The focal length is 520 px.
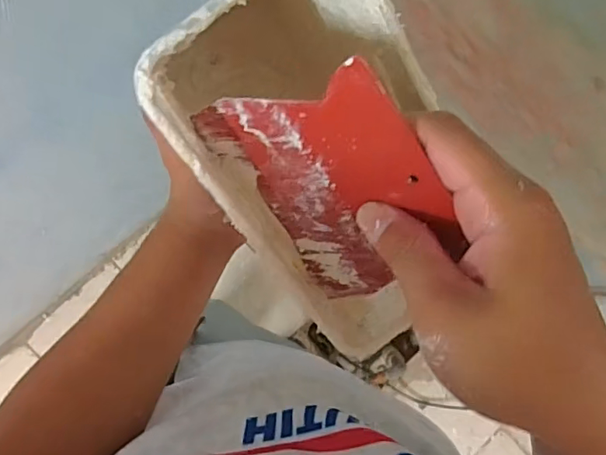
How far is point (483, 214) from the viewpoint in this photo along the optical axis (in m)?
0.189

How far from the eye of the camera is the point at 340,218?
245mm

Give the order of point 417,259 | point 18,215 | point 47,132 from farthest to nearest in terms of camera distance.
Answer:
point 18,215 → point 47,132 → point 417,259

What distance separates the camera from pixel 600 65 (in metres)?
0.417

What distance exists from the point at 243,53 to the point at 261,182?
0.126 metres

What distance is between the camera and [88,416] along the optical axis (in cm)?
34.9

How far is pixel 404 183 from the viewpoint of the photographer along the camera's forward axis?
21.4cm

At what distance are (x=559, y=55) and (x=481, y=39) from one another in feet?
0.277

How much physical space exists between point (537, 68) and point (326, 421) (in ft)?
1.199

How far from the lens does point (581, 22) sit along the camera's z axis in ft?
1.334

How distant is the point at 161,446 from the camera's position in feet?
1.089

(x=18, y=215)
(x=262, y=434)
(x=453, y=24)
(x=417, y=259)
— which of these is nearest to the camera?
(x=417, y=259)

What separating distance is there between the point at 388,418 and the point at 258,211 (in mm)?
189

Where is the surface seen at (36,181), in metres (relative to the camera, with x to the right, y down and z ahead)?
(-0.427, -0.073, 0.842)

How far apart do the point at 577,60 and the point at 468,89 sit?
0.477 feet

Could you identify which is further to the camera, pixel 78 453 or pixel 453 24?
pixel 453 24

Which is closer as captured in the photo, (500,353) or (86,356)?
(500,353)

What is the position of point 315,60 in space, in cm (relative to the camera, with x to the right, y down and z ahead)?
(0.9, -10.9, 34.5)

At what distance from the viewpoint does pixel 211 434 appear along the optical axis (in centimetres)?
34.0

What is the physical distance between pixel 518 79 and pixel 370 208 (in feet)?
1.172

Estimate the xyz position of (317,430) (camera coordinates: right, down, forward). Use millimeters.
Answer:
(9, 130, 326)

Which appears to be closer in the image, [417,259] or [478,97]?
[417,259]

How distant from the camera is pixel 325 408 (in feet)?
1.093
